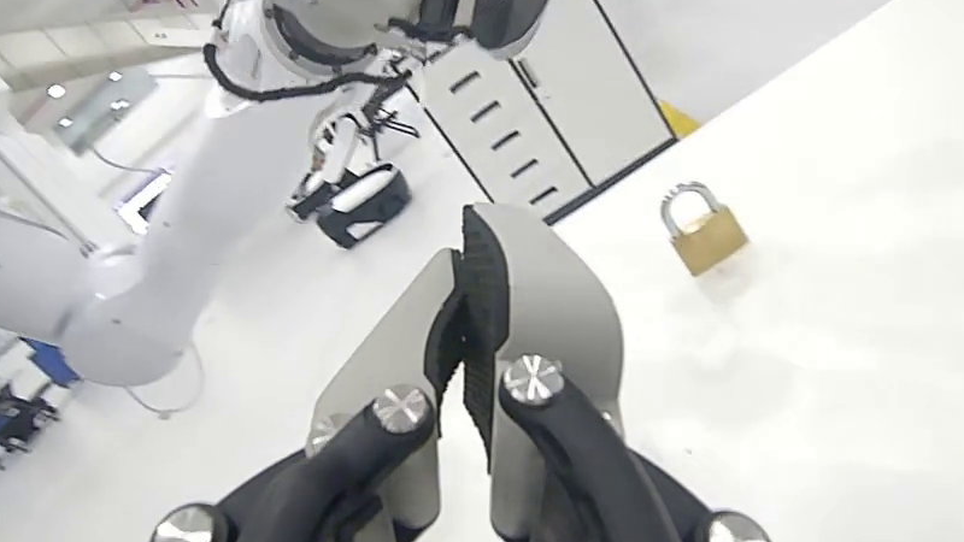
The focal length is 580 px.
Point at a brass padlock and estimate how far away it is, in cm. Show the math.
Position in the image: (712, 235)
Edge pixels: (672, 241), (724, 206)
Apparent size = sqrt((724 - 672)^2 + (241 - 206)^2) = 63 px
True size: about 4.1 cm
Distance from the camera = focal length * true size / apparent size = 580 * 4.1 / 63 = 37.7 cm
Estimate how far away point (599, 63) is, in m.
2.118
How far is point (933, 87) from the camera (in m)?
0.392
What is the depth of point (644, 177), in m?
0.578
